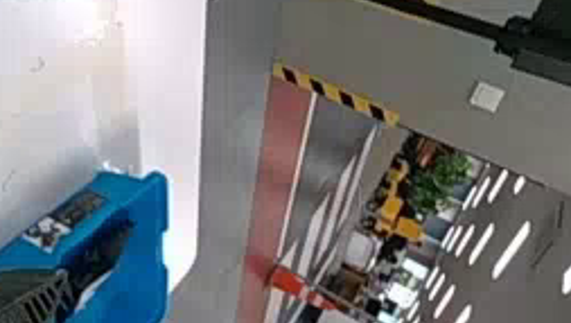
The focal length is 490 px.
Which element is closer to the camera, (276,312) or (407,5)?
(407,5)

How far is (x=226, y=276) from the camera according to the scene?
3.94 metres

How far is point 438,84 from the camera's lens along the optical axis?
2517 mm

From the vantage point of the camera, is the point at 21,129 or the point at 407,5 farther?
the point at 407,5

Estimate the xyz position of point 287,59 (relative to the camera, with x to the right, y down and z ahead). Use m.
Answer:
(0.009, -0.603, 2.868)

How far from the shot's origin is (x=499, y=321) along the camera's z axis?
19.883 feet

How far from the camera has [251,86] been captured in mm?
2788

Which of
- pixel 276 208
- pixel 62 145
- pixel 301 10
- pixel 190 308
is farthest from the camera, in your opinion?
pixel 276 208

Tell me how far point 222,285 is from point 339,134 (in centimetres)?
219.2

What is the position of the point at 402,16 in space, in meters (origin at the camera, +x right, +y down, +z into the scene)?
(0.575, -0.716, 2.416)

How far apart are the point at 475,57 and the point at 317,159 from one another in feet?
8.72

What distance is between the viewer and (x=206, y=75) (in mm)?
2282

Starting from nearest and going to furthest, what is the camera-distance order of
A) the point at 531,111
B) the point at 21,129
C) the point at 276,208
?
the point at 21,129 → the point at 531,111 → the point at 276,208

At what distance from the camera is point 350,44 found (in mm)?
2622

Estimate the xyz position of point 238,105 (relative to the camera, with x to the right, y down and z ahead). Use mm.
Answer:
(-273, -322, 2753)

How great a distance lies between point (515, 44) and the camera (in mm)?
1501

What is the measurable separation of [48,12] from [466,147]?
2.49m

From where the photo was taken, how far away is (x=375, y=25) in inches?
98.58

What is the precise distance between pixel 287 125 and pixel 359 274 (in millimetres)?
6355

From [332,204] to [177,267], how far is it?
19.591 ft

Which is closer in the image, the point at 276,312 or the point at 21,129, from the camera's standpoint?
the point at 21,129

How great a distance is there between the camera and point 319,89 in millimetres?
2865

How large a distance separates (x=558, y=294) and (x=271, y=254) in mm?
2761
